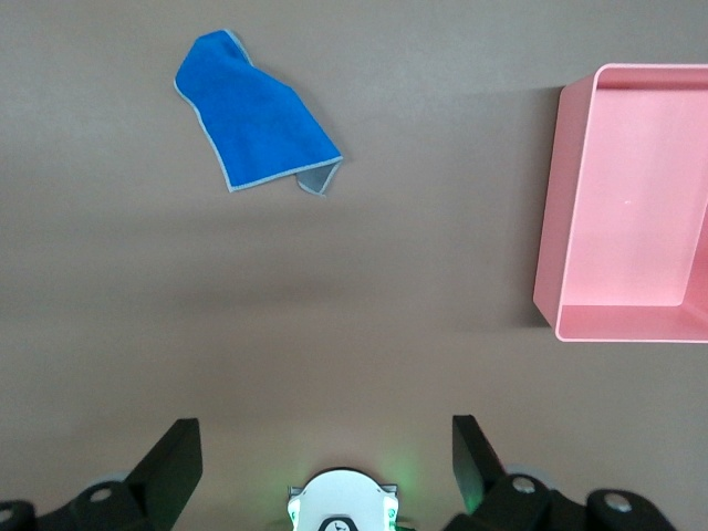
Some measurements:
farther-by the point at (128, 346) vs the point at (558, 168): 4.6 in
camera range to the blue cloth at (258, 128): 21.9 in
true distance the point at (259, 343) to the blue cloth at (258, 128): 12.4 in
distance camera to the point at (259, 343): 25.8 in
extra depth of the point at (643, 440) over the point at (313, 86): 5.8 in
